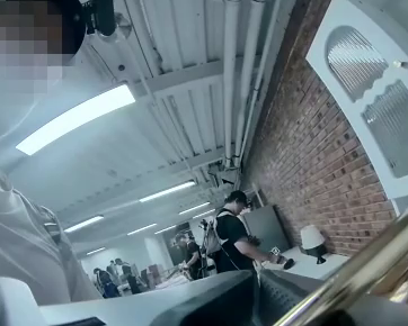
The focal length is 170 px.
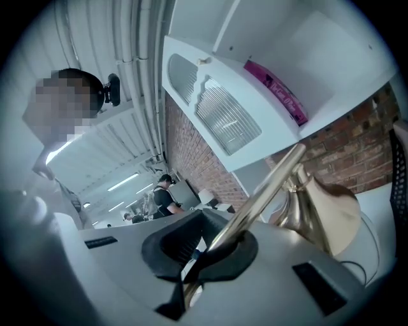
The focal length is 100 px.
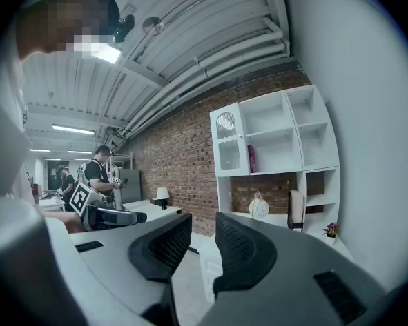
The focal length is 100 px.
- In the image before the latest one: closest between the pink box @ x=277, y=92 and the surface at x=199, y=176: pink box @ x=277, y=92
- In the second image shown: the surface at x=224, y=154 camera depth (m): 0.39
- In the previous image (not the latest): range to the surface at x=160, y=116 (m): 1.57
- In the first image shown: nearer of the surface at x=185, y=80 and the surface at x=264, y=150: surface at x=185, y=80
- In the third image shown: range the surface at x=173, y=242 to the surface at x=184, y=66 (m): 2.04
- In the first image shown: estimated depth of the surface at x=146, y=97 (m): 1.63
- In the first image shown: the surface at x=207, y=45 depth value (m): 1.54
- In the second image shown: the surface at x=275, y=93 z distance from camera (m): 0.20
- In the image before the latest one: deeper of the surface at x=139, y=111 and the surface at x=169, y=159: surface at x=169, y=159
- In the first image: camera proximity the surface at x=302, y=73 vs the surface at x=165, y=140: surface at x=302, y=73
